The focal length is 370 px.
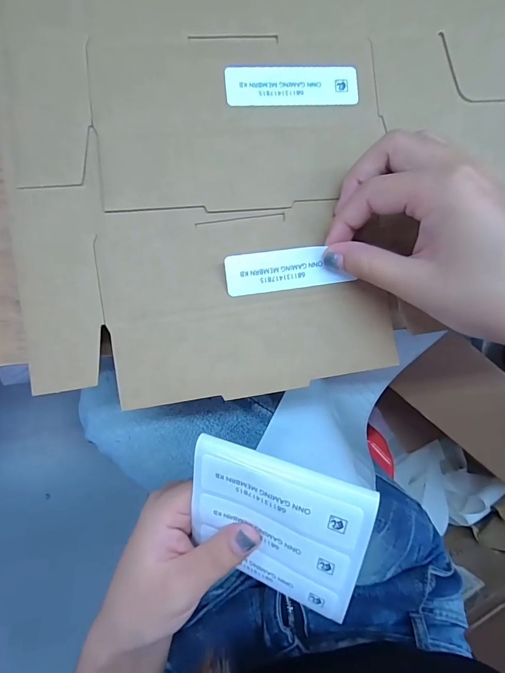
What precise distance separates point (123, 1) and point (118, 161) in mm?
89

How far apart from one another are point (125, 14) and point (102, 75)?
1.46 inches

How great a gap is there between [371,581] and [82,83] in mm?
435

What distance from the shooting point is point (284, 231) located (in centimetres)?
20.9

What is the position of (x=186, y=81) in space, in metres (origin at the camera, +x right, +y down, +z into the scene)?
(-0.037, -0.142, 0.207)

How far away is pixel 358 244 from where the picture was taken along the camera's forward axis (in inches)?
7.58

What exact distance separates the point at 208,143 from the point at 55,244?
10.0cm

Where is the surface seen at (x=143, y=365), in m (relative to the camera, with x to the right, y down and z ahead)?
(-0.059, 0.016, 0.201)

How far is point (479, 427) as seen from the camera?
61.5 centimetres

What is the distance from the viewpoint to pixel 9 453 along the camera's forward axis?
1230mm

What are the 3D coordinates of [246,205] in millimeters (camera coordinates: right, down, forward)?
(-3, -73, 206)

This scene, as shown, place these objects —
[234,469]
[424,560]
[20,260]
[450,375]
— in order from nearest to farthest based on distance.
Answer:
[234,469], [20,260], [424,560], [450,375]

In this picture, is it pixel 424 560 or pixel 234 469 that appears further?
pixel 424 560

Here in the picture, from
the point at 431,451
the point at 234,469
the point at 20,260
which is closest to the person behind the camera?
the point at 234,469

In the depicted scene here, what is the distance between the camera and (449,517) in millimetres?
925

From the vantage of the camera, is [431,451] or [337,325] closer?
[337,325]

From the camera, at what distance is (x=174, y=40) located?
20.7 cm

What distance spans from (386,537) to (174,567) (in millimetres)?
237

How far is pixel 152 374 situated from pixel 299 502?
3.91 inches

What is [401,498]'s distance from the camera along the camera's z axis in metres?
0.378

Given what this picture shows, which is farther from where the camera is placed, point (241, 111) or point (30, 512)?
point (30, 512)

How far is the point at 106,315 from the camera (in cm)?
19.9

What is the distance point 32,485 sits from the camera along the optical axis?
1.311 meters
